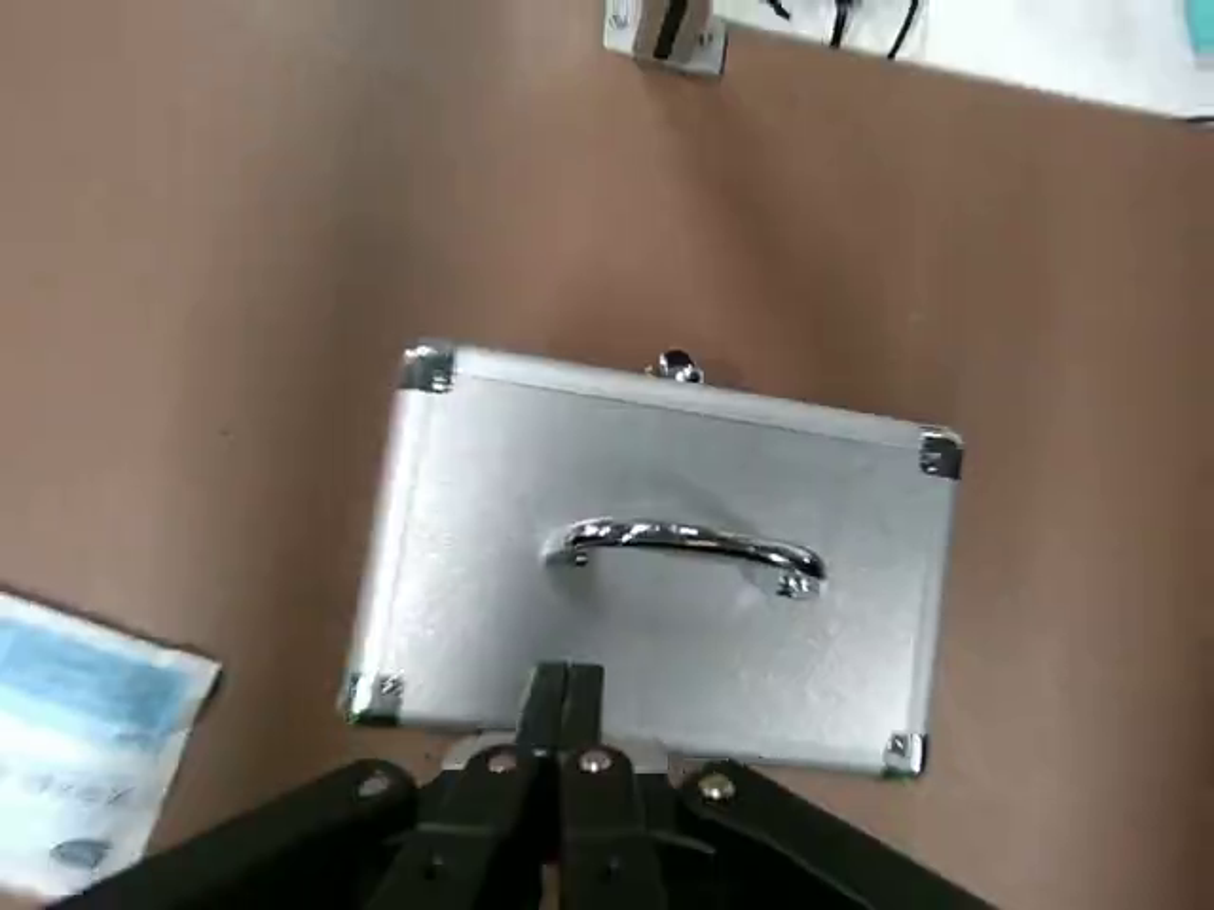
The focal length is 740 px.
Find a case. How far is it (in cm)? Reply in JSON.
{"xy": [727, 548], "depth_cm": 29.1}
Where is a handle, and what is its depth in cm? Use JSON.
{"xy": [571, 545], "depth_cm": 29.1}
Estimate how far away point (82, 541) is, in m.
0.418
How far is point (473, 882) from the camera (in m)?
0.078
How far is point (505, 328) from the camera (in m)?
0.456
